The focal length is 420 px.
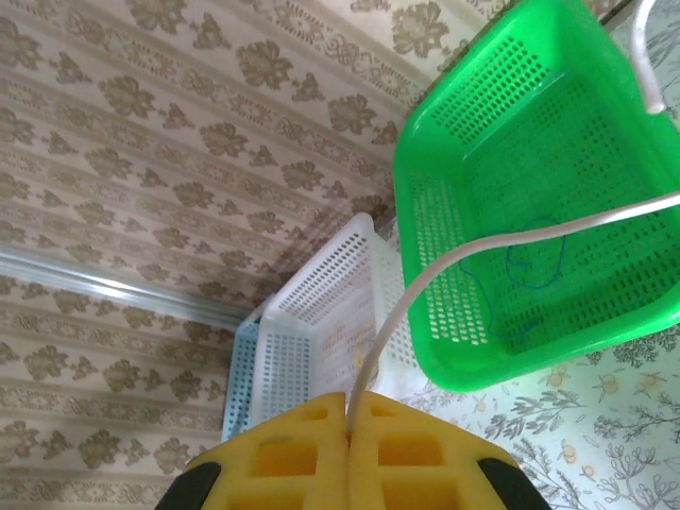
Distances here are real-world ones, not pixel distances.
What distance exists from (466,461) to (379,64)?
1.763 feet

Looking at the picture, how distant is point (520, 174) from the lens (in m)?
0.487

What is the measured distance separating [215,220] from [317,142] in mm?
266

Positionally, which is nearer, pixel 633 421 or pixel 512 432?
pixel 633 421

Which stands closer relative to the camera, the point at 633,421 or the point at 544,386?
the point at 633,421

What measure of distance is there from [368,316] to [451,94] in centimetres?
34.5

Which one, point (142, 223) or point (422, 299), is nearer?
point (422, 299)

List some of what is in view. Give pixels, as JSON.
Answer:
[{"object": "pale white cord", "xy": [425, 276]}, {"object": "thin blue cord", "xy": [509, 261]}]

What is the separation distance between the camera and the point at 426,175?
21.86 inches

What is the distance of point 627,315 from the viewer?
0.262 m

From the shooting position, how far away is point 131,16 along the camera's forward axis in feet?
1.550

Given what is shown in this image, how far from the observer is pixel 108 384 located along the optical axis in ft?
2.730

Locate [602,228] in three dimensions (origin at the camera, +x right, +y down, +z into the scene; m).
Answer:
(0.242, -0.024, 0.382)

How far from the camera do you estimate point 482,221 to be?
0.518 m

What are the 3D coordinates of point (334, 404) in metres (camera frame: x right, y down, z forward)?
(-0.002, 0.030, 0.083)

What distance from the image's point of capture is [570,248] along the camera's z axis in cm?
40.5

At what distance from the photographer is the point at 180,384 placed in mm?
909

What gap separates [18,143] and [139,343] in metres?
0.463
